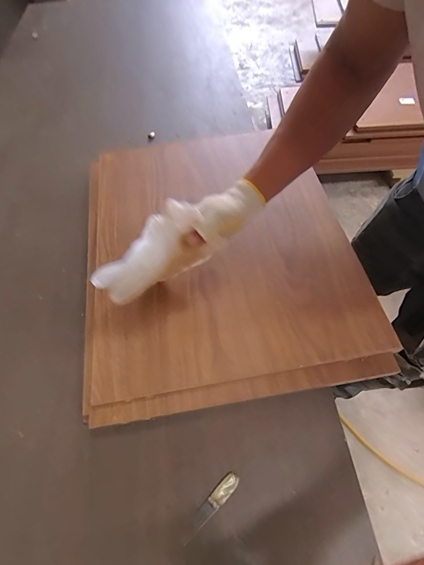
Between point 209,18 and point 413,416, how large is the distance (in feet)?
5.456

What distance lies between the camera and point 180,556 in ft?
1.300

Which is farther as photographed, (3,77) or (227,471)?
(3,77)

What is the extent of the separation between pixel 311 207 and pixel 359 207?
3.423ft

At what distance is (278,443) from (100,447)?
0.274 metres

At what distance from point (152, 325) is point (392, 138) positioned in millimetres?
1336

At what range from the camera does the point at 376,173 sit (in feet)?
4.829

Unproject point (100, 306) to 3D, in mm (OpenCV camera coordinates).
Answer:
(-188, 40, 512)

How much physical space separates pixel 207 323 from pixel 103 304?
0.180m

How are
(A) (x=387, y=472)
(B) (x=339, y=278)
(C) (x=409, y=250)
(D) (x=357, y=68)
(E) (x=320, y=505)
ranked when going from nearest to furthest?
(D) (x=357, y=68), (E) (x=320, y=505), (B) (x=339, y=278), (C) (x=409, y=250), (A) (x=387, y=472)

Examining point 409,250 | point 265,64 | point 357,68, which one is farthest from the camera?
point 265,64

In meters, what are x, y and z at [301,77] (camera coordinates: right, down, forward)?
(0.539, -1.236, 1.827)

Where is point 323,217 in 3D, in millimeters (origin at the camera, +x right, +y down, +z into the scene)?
(215, -125, 588)

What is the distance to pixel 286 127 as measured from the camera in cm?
41.7

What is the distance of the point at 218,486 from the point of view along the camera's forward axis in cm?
43.5

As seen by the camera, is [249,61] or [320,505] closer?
[320,505]

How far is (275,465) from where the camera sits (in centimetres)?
44.5

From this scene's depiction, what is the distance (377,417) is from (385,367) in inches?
27.76

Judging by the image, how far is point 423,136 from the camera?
1.258 meters

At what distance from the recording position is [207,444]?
0.462 meters

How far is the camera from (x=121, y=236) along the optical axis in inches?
23.18

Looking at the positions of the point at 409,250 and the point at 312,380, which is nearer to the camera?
the point at 312,380

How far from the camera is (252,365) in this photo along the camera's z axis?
0.452m
